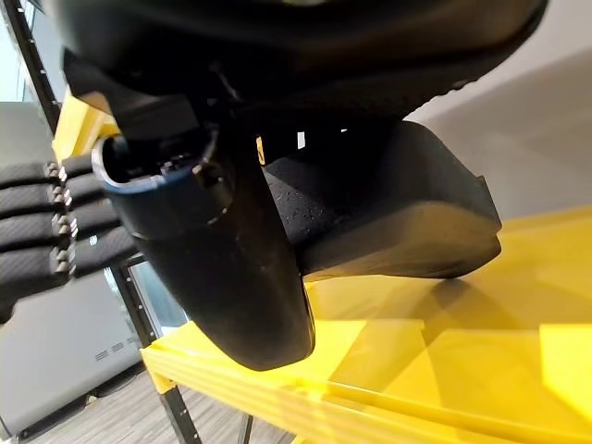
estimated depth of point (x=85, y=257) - 0.15 metres
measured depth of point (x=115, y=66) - 0.05 metres
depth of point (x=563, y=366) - 0.09 metres
